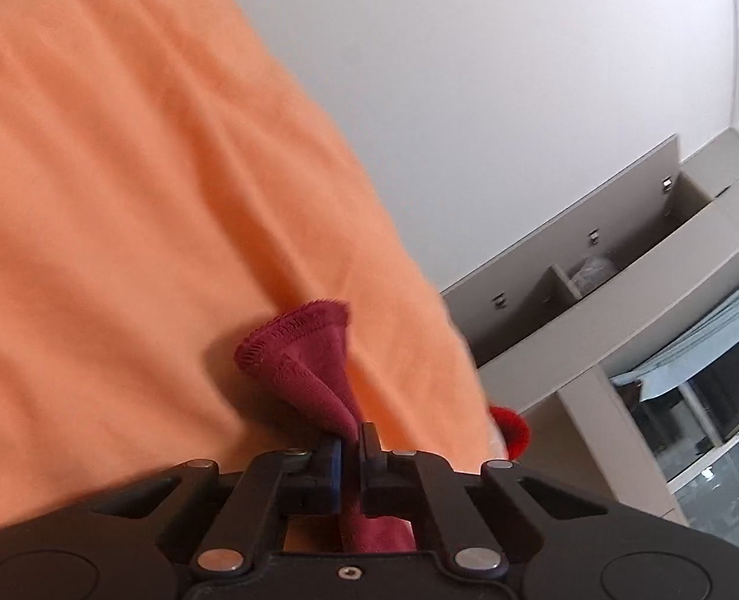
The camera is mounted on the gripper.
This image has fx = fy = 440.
Query: How far back from the lens is point (348, 579)? Give it in mm. Number only.
Result: 56
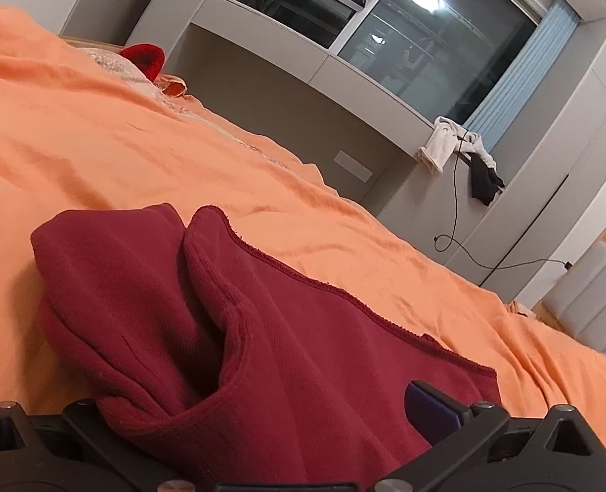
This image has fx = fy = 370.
Query: How far back from the lens is point (274, 266)? Give it in mm. Number only.
Result: 302
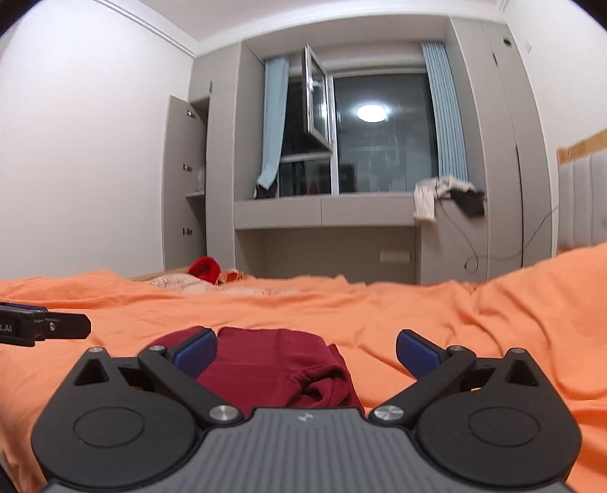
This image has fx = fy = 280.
Query: How far back from the lens is point (433, 86)? Give it in mm. Number only.
Result: 1971
